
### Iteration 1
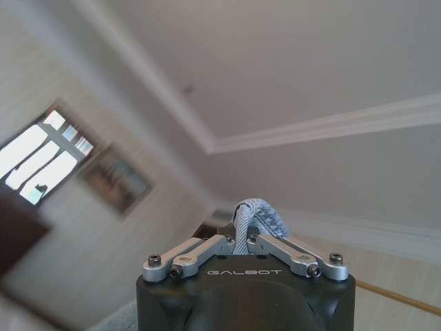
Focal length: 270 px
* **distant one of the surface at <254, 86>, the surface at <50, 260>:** The surface at <50, 260>.
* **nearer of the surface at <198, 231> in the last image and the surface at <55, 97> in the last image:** The surface at <55, 97> in the last image.
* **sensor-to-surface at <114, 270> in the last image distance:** 11 ft.

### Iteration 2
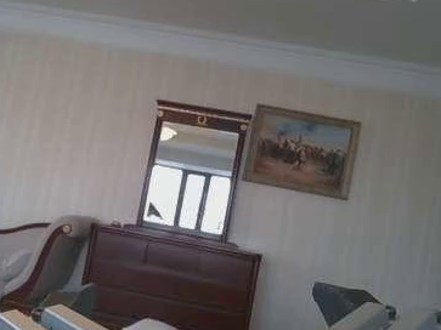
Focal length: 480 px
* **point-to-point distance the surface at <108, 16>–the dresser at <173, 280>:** 7 ft.
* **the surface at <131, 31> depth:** 13 ft.

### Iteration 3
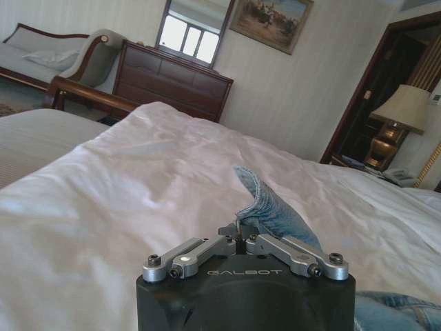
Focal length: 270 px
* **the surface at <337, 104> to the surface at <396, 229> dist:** 10 ft.
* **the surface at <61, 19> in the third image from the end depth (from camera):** 9 ft.
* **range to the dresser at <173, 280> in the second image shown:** 10 ft.
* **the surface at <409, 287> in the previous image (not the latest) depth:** 12 ft.
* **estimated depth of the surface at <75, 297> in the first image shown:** 11 ft.
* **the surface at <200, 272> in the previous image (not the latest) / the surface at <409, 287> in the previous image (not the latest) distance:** 5 ft.
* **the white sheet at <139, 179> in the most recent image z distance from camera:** 2 ft.
